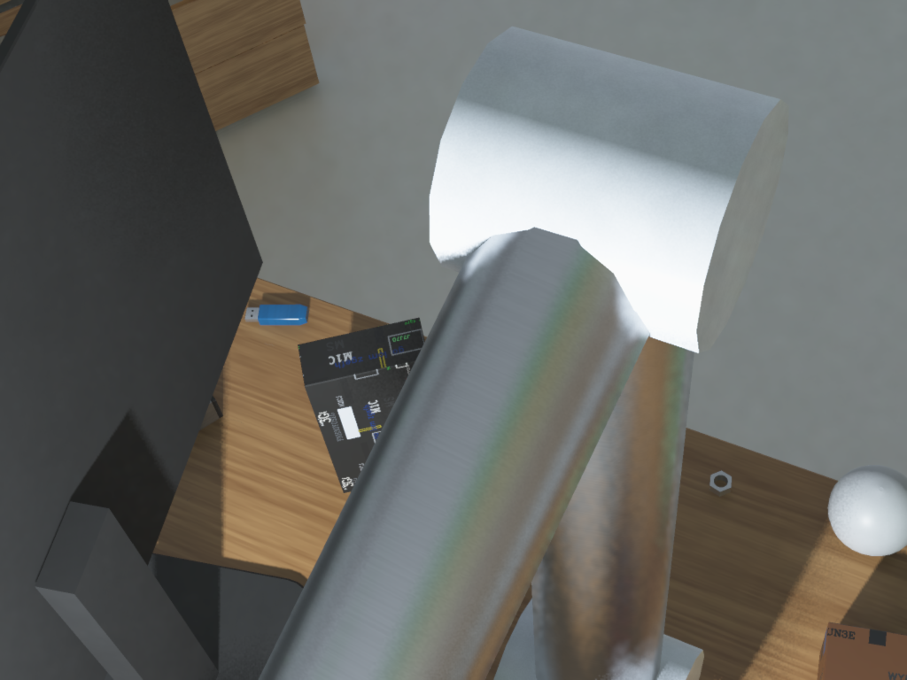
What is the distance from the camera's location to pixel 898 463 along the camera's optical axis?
201.6 cm

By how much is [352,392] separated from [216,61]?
1.416 metres

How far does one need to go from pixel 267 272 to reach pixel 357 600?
1.830 metres

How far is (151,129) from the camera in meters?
0.900

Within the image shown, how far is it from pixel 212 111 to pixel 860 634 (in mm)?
1696

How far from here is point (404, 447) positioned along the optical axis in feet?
1.724

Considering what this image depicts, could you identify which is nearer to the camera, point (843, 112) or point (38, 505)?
point (38, 505)

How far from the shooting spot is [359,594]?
512mm

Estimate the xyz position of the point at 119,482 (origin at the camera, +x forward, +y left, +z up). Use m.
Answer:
(0.927, 0.212, -0.090)

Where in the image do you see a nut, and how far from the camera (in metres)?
(722, 477), 1.131 metres

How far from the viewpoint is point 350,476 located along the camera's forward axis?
3.748 feet

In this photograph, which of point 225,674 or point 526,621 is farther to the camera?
point 225,674

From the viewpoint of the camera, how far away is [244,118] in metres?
2.499

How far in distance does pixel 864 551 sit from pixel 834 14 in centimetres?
163.3

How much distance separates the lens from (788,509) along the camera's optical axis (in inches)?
43.90

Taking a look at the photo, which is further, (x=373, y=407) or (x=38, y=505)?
(x=373, y=407)

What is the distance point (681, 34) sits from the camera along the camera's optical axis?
2.499m

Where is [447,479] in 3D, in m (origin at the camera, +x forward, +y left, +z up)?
(0.514, 0.002, -0.049)
